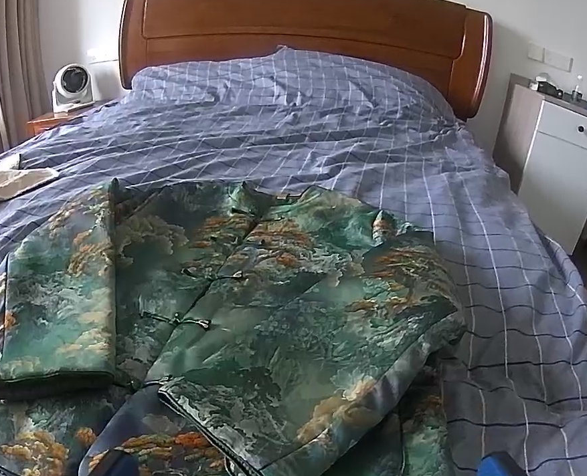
- How much is the distance from pixel (x=268, y=375) to pixel (x=228, y=285)?
(A) 38.6 centimeters (B) 58.2 centimeters (C) 17.1 centimeters (D) 25.7 centimeters
- C
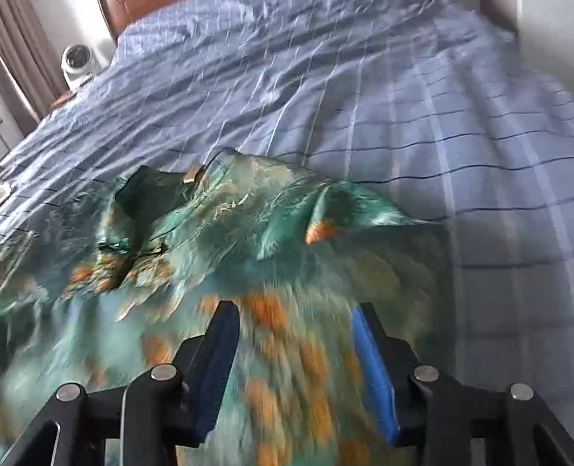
- How much is the distance from pixel (x=271, y=405) to pixel (x=297, y=33)?
(A) 191.0 centimeters (B) 128.7 centimeters (C) 283.5 centimeters (D) 86.7 centimeters
- D
